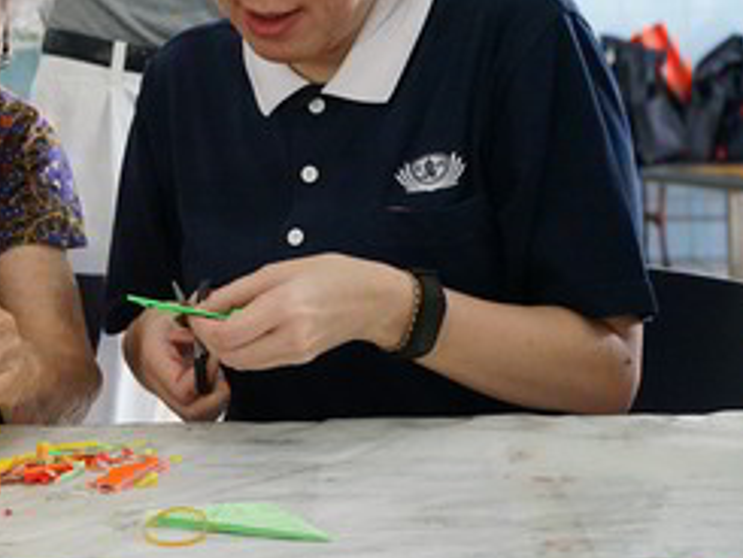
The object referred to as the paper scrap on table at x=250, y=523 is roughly 0.1 m long.
